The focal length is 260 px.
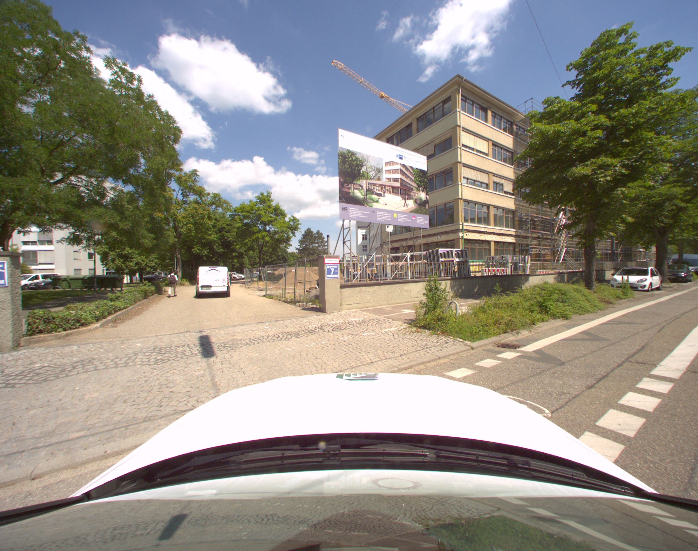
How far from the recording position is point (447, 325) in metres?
6.54

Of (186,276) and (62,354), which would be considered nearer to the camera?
(62,354)

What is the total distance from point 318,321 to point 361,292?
8.98 feet

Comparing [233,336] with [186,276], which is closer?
[233,336]

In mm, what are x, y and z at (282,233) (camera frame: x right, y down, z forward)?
(-8811, -4877, 32013)

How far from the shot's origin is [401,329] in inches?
264

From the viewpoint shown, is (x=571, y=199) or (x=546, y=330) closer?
(x=546, y=330)

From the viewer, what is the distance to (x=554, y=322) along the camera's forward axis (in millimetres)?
7456

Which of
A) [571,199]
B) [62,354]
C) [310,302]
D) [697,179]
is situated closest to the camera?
[62,354]

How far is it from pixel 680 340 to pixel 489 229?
27.6m

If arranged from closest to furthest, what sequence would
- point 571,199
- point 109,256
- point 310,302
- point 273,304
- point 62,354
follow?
point 62,354 → point 310,302 → point 273,304 → point 571,199 → point 109,256

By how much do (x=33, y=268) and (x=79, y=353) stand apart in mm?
61157

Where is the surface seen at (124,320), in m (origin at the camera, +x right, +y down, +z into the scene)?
(-7.26, 1.46, 8.26)

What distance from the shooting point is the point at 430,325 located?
680 centimetres

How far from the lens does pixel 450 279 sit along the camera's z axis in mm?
12674

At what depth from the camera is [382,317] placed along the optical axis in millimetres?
8095

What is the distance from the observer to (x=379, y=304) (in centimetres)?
1036

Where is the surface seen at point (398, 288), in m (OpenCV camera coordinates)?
(1.89, 0.61, 10.94)

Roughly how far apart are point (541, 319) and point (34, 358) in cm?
1159

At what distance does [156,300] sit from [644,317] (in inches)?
822

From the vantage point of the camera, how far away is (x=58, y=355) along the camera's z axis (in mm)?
4993

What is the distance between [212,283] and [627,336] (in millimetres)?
17730

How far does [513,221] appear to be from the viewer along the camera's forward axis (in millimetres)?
34155
